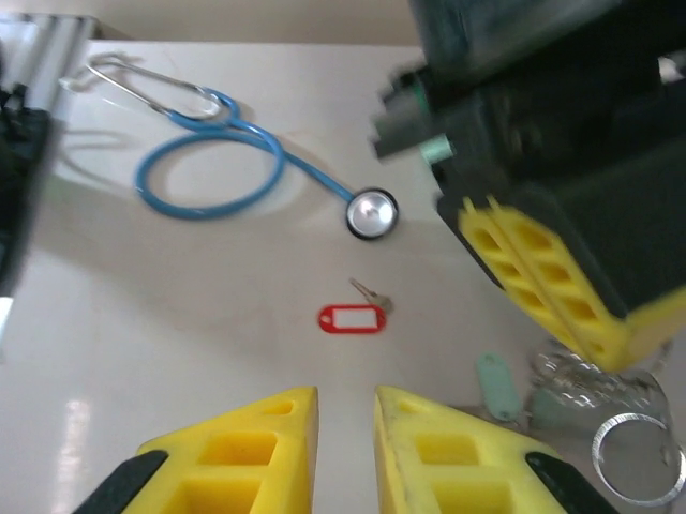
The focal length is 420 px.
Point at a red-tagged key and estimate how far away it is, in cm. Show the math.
Pixel: (337, 318)
Opposite edges: (318, 319), (386, 319)
Span in pixels = 386 - 318 = 68 px
Real span ≈ 4.9 cm
Distance from the camera = focal length * real span / span in pixels = 420 * 4.9 / 68 = 30.3 cm
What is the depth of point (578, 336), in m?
0.110
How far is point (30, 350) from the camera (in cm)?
26.2
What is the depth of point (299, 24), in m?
0.578
